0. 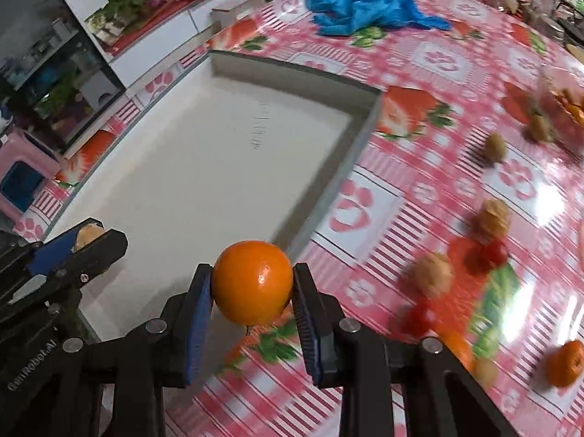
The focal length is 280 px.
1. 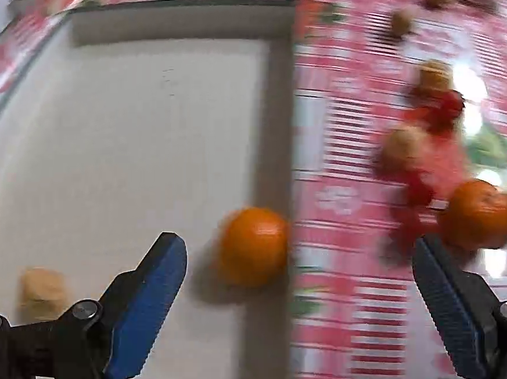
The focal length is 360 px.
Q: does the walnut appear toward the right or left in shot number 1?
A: Left.
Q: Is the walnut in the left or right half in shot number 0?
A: Right.
